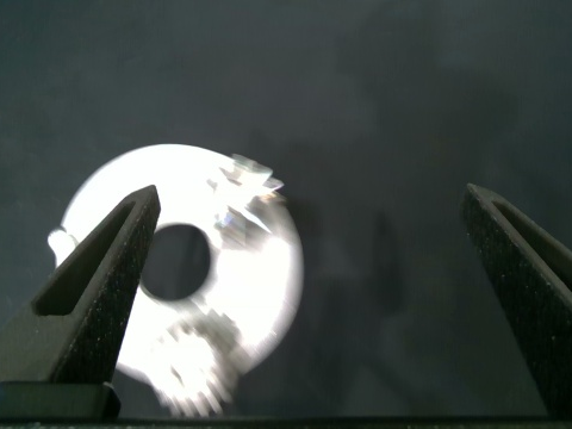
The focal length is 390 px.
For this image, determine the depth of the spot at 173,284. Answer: Roughly 9.0 in
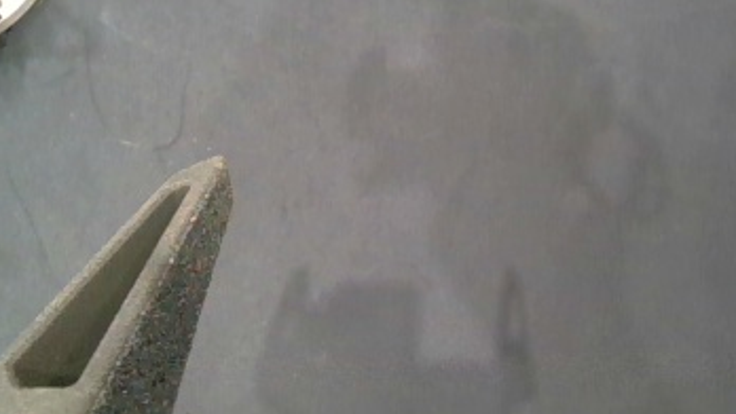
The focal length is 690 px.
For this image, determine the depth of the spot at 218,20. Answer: Roughly 13.8 in
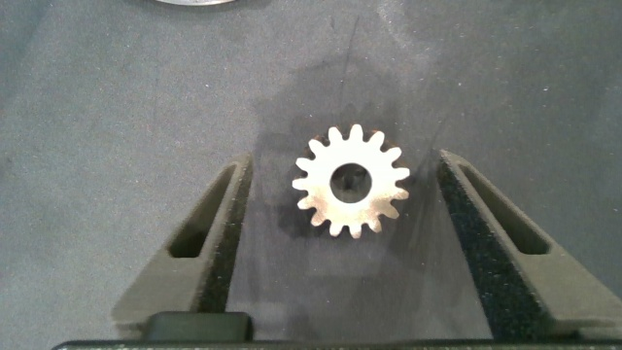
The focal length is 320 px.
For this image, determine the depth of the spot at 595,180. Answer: Roughly 5.1 in
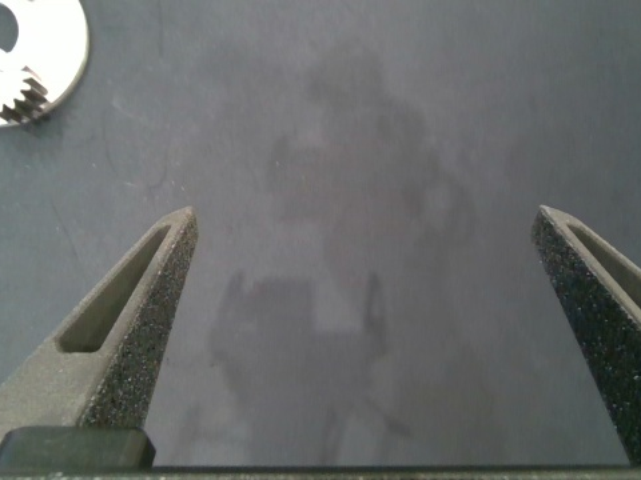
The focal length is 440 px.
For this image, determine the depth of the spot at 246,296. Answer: Roughly 13.0 in
